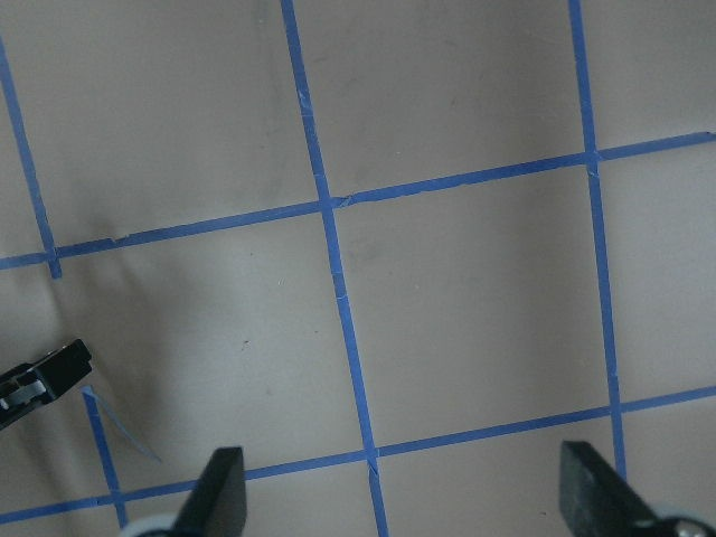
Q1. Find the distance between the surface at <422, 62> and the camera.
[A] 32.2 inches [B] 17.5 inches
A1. [B] 17.5 inches

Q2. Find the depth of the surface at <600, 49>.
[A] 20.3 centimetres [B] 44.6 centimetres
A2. [B] 44.6 centimetres

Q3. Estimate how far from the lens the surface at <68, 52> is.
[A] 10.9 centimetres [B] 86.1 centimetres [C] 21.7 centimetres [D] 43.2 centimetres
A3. [D] 43.2 centimetres

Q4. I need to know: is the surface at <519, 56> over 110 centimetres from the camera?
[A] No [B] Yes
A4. [A] No

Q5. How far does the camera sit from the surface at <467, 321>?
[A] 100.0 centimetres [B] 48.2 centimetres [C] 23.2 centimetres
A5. [B] 48.2 centimetres

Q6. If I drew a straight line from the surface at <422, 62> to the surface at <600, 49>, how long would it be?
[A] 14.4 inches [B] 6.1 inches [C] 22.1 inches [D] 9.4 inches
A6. [B] 6.1 inches

